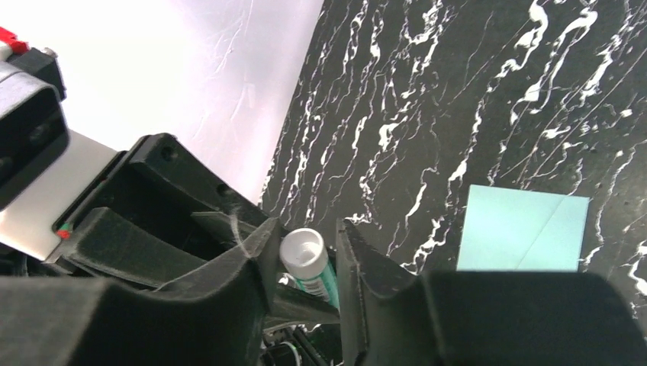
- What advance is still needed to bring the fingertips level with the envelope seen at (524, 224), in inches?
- Looks like 3.9 inches.
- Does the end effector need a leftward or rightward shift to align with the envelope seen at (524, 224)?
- Pretty sure it's right.
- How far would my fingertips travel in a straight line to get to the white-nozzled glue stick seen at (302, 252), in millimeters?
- It's 12 millimeters.
